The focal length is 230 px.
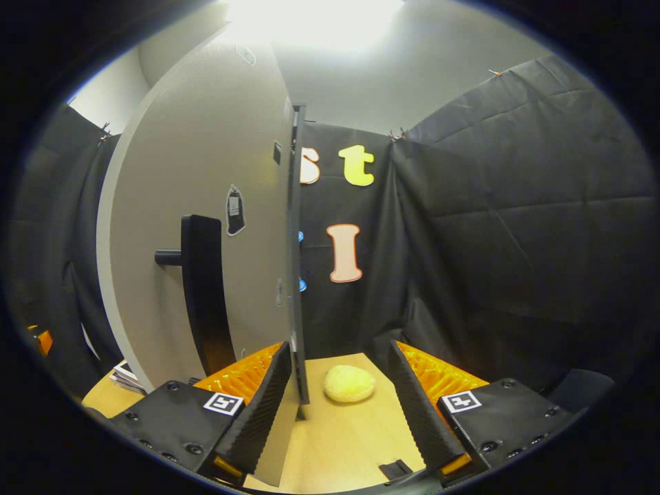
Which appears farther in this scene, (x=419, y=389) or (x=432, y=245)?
(x=432, y=245)

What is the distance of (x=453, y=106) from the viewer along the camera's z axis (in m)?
0.65

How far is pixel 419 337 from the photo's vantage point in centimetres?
91.2

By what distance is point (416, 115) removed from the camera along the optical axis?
41.72 inches

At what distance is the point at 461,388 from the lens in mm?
70

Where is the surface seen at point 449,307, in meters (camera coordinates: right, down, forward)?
(0.498, 0.283, 0.787)

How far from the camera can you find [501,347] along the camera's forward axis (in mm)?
505

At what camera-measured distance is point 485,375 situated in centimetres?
54.1

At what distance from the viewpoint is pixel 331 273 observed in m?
0.97

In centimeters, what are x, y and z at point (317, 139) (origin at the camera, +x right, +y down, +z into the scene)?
(-7.0, -66.2, 106.3)

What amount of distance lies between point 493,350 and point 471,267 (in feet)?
1.21

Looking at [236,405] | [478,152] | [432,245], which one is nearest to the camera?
[236,405]

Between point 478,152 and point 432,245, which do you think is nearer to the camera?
point 478,152

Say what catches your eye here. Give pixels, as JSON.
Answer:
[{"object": "black vertical bar handle", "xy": [204, 291]}]

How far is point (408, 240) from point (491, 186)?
22.27 inches

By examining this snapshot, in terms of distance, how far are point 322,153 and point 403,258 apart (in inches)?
29.24

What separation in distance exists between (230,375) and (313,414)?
576 millimetres

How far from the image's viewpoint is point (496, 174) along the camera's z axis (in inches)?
21.06
